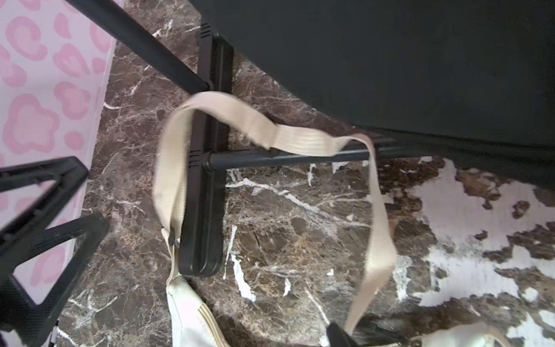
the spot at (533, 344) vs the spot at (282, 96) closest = the spot at (533, 344)
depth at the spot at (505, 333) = 197 mm
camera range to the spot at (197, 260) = 253 mm
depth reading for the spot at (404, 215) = 228 mm
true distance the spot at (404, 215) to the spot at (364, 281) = 58 mm
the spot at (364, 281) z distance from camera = 217 mm
